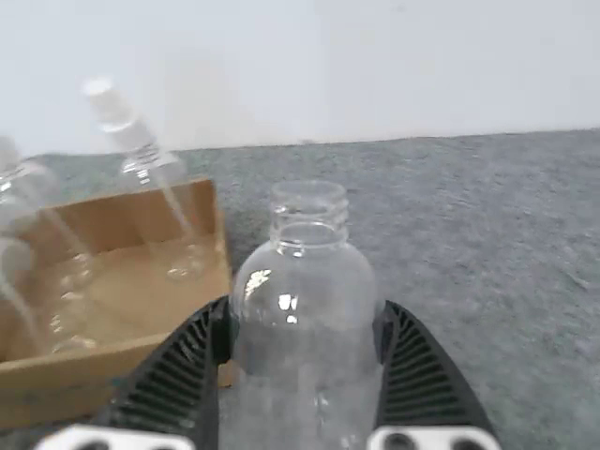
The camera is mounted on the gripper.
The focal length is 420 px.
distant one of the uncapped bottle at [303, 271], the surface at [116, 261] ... The surface at [116, 261].
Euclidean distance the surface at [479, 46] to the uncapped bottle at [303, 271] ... 392 mm.
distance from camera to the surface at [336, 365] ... 115 mm.
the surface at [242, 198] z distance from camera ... 408 mm.
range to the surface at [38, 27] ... 420 mm.
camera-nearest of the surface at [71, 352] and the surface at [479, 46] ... The surface at [71, 352].
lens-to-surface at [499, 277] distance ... 301 mm.
